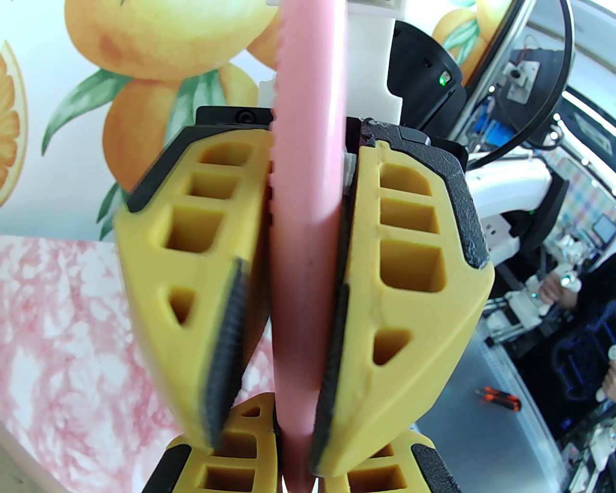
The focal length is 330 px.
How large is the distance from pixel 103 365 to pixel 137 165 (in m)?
0.310

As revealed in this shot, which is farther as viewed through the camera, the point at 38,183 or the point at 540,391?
the point at 540,391

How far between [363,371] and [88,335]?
0.440m

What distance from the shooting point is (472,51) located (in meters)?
0.485

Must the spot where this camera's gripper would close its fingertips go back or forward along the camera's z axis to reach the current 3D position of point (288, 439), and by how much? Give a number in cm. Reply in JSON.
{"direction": "back", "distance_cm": 2.4}

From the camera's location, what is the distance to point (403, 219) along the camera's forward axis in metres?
0.061

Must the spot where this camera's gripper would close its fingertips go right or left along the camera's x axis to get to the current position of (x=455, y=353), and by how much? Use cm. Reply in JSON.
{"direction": "right", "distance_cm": 3.0}

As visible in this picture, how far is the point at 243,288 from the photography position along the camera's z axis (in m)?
0.048

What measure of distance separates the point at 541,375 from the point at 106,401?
1.044 metres

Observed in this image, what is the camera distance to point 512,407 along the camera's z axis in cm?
55.2

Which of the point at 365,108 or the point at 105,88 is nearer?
the point at 365,108

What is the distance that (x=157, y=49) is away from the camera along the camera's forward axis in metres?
0.345

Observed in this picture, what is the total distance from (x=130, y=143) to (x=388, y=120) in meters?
0.426

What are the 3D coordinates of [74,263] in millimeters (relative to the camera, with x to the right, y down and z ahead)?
(-356, 24, 419)

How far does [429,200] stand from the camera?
0.200 feet

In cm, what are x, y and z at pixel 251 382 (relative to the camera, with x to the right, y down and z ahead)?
(-6.6, 18.5, 41.9)

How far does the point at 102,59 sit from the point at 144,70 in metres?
0.069

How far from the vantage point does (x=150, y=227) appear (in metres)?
0.052

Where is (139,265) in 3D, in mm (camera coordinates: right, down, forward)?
(-25, 3, 47)

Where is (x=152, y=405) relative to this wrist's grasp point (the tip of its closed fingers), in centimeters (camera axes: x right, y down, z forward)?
(-17.4, 14.6, 23.8)

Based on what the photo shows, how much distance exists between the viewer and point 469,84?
537 millimetres

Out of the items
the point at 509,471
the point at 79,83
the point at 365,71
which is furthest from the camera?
the point at 509,471

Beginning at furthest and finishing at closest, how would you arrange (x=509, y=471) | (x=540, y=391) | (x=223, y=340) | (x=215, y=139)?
(x=540, y=391), (x=509, y=471), (x=215, y=139), (x=223, y=340)

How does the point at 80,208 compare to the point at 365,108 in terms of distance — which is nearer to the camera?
the point at 365,108

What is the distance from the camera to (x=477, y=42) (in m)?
0.468

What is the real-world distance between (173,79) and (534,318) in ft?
3.742

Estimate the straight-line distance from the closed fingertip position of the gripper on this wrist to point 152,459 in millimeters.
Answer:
314
